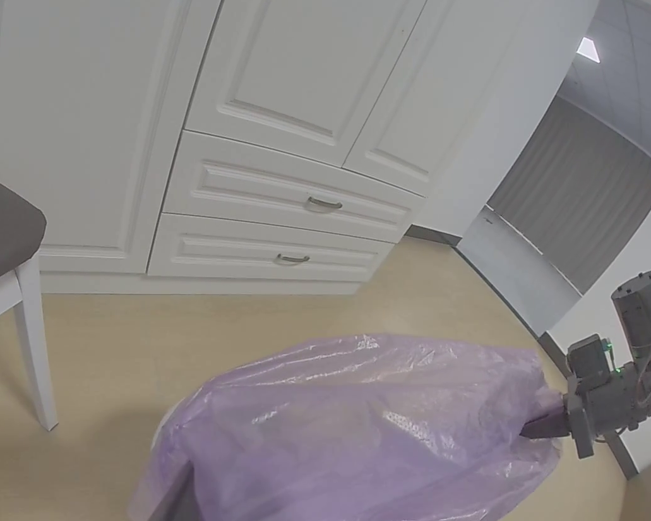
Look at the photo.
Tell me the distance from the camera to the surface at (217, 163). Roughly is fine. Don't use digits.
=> Six hundred eighteen millimetres
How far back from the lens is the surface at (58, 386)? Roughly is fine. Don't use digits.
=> Four hundred fifty-one millimetres
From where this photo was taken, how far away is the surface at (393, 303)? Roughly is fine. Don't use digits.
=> One thousand four hundred three millimetres
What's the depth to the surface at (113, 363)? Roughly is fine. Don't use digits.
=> Five hundred sixty millimetres
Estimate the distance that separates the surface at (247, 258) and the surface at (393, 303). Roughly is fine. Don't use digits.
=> Seven hundred sixty-six millimetres
